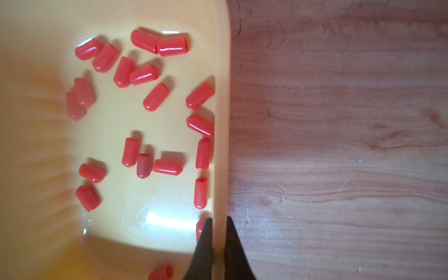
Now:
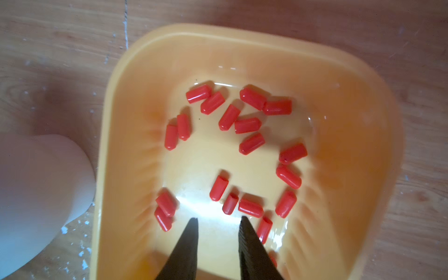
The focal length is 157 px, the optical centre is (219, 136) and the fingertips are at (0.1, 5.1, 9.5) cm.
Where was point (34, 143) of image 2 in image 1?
out of view
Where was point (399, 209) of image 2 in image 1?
[249, 217]
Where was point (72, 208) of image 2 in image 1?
out of view
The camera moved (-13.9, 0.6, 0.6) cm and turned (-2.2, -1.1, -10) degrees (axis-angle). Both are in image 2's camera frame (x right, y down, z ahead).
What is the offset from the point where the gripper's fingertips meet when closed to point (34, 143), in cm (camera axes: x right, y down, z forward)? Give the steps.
Same point in image 1: out of view, so can't triangulate
Depth: about 15.2 cm
Right of the camera = (x - centre x) * depth / focal length = (34 - 219) * 15.2 / 157 = -17.9 cm
Down from the camera = (y - centre y) * depth / focal length = (143 - 136) * 15.2 / 157 = 0.7 cm
Offset = (right, down, depth) - fingertips = (-17.9, 0.7, 15.2) - (0.1, 5.1, 9.5) = (-18.0, -4.4, 5.7) cm
Between the fingers? no
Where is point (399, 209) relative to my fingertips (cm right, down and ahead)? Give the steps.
Same point in image 1: (249, 217)
Lens distortion: small
Corrected for the turn = (249, 217) rotated by (2.2, 1.1, 10) degrees = (238, 214)
Parallax in x = 238 - 399 = -161 px
Pixels from centre = 238 - 219 = 19 px
Depth = (focal length * move right - pixels from centre * move ahead) / parallax = (157 * (-13.9) - 19 * 0.6) / (-161) = (-2182.3 - 11.4) / (-161) = -2193.7 / (-161) = 13.6 cm
Right of the camera: about 15.7 cm
Down from the camera: about 5.9 cm
Offset = (right, down, depth) - fingertips = (15.7, 5.9, 13.6) - (0.1, 5.1, 9.5) = (15.6, 0.8, 4.1) cm
Between the fingers? no
